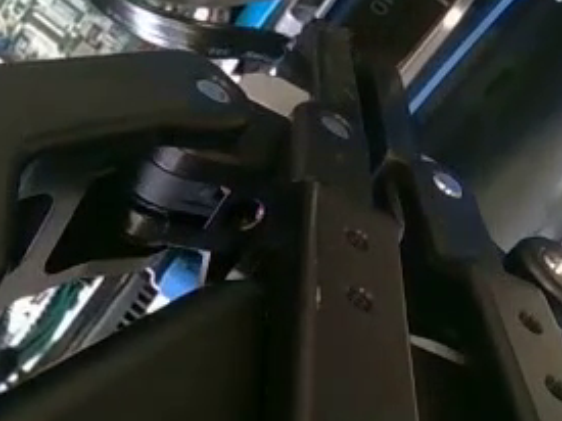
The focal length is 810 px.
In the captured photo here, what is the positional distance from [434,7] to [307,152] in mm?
62

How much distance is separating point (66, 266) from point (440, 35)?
0.305 ft

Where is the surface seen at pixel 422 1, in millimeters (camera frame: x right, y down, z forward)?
(28, -42, 157)

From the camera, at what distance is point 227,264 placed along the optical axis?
0.365ft

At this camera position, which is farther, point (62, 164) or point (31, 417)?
point (62, 164)

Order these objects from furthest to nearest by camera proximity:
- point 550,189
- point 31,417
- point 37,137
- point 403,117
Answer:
point 550,189, point 403,117, point 37,137, point 31,417

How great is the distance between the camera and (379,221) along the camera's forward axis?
0.101 m

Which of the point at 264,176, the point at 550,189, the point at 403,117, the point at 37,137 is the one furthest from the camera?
the point at 550,189

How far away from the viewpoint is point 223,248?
4.38 inches

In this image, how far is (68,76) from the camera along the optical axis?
100 mm

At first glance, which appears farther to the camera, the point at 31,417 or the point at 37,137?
the point at 37,137

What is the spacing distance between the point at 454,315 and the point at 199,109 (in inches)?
1.66

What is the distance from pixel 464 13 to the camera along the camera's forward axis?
0.161 metres

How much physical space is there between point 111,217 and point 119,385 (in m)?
0.037

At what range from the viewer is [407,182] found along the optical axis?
4.91 inches

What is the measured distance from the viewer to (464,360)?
0.095 m

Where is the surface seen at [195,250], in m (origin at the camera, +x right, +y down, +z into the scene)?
(-0.011, 0.005, 0.110)

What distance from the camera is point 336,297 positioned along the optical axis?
0.085 m

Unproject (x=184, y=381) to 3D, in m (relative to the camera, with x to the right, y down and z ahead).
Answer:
(-0.009, 0.016, 0.078)

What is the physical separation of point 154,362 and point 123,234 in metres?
0.031

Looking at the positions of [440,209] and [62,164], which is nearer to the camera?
[62,164]

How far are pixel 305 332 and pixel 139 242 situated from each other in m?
0.035

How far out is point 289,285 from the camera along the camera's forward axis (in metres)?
0.088
